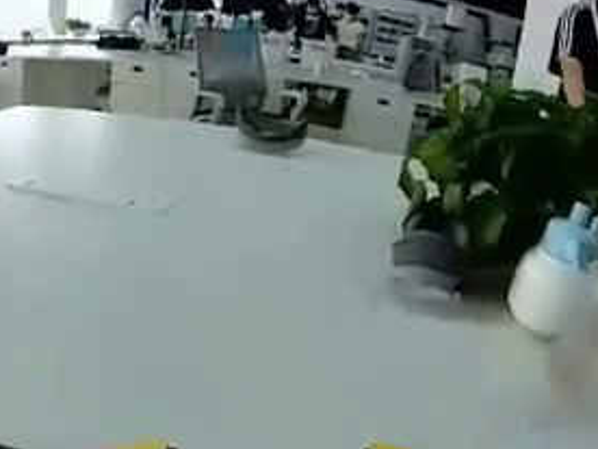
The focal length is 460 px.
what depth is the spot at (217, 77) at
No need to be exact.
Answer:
The z-distance from the camera to the spot at (217, 77) is 229 cm.
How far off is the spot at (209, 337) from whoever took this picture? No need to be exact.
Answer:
The estimated depth of the spot at (209, 337) from the camera is 43 cm.
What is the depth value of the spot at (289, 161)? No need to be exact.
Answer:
The spot at (289, 161) lies at roughly 103 cm from the camera.
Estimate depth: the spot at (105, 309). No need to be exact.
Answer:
The z-distance from the camera to the spot at (105, 309) is 44 cm.
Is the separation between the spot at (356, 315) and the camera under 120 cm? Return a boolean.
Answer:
True
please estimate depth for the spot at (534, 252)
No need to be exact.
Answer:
The spot at (534, 252) appears at a camera distance of 50 cm.
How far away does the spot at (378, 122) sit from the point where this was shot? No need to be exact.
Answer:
The distance from the camera to the spot at (378, 122) comes out to 279 cm.
